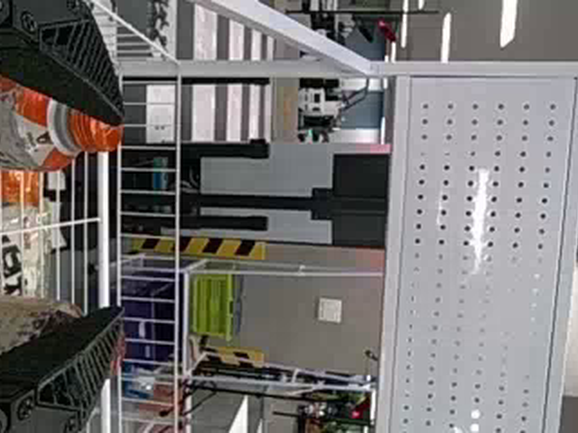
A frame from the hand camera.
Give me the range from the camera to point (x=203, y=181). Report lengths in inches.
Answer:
About 85.9 in.
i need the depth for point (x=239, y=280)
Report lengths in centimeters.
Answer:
About 196.7 cm.
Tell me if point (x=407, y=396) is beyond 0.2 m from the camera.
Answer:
Yep.
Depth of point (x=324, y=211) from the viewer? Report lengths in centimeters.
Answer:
About 133.4 cm.
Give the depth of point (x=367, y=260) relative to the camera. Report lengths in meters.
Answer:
About 2.061 m.
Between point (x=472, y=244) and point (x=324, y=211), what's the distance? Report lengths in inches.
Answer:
About 36.2 in.
